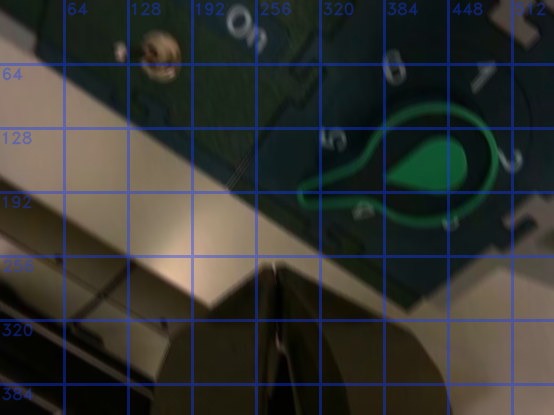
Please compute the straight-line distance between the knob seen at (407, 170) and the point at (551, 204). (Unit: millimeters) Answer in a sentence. The straight-line distance between the knob seen at (407, 170) and the point at (551, 204) is 62 mm.
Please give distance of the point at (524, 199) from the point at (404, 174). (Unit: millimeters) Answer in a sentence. As the crow flies, the point at (524, 199) to the point at (404, 174) is 54 mm.
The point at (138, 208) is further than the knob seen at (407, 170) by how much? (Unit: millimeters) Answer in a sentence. The front-to-back separation from the knob seen at (407, 170) back to the point at (138, 208) is 156 mm.
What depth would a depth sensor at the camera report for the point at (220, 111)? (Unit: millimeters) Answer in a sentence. From the lens, the point at (220, 111) is about 155 mm away.
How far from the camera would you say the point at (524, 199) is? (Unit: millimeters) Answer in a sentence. Along the camera's viewing axis, the point at (524, 199) is 150 mm out.
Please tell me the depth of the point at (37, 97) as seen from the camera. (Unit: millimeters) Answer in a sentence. The z-distance from the camera to the point at (37, 97) is 259 mm.
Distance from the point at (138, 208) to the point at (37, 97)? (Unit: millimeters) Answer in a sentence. The 3D distance between the point at (37, 97) and the point at (138, 208) comes to 103 mm.
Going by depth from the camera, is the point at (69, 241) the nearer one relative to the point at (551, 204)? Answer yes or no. no
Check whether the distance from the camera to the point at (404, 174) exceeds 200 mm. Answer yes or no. no
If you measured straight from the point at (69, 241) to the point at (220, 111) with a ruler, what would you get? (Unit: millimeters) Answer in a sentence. The distance separating the point at (69, 241) and the point at (220, 111) is roughly 404 mm.
